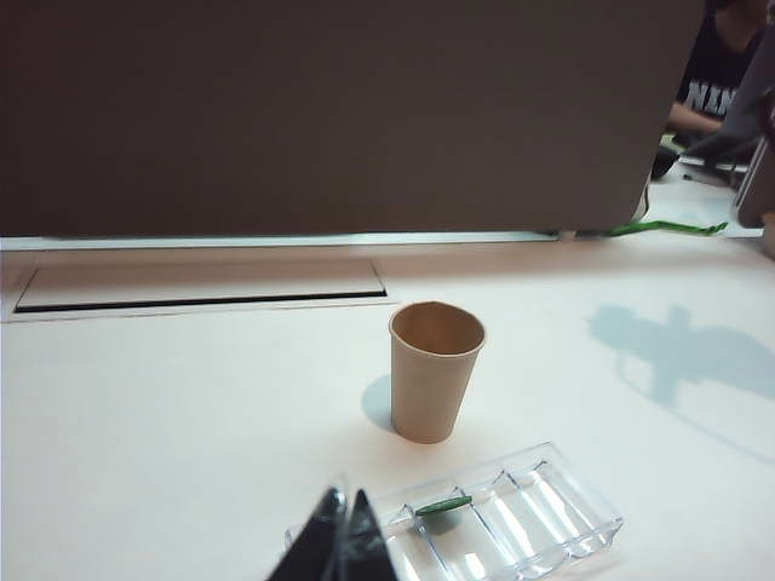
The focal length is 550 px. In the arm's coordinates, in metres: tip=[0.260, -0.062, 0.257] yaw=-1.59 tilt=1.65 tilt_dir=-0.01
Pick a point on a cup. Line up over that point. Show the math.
Cup: pixel (436, 368)
Where the gripper would land: below the picture
Gap right in the picture: about 0.040 m
Gap up in the picture: about 0.256 m
Picture right, in the arm's axes = (cos(yaw), sin(yaw)) = (cos(-1.59), sin(-1.59)) = (-0.019, -1.000)
Picture up, in the arm's axes = (-sin(yaw), cos(yaw)) = (1.000, -0.019)
Move = gap right * picture right + gap up * picture up = 0.040 * (-0.019, -1.000) + 0.256 * (1.000, -0.019) = (0.255, -0.045) m
Goal = tip + move = (0.260, -0.062) + (0.255, -0.045) = (0.515, -0.107) m
Length of the move = sqrt(0.255^2 + (-0.045)^2) = 0.259 m
Already lined up (within 0.02 m)? 0.259 >= 0.02, so no
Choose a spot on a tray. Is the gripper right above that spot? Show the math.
Tray: pixel (507, 521)
Where the gripper would land: below the picture
Gap right in the picture: about 0.093 m
Gap up in the picture: about 0.206 m
Picture right, in the arm's axes = (cos(yaw), sin(yaw)) = (cos(-1.59), sin(-1.59)) = (-0.019, -1.000)
Picture up, in the arm's axes = (-sin(yaw), cos(yaw)) = (1.000, -0.019)
Move = gap right * picture right + gap up * picture up = 0.093 * (-0.019, -1.000) + 0.206 * (1.000, -0.019) = (0.204, -0.097) m
Goal = tip + move = (0.260, -0.062) + (0.204, -0.097) = (0.464, -0.159) m
Length of the move = sqrt(0.204^2 + (-0.097)^2) = 0.226 m
Lined up (within 0.02 m)? 0.226 >= 0.02, so no
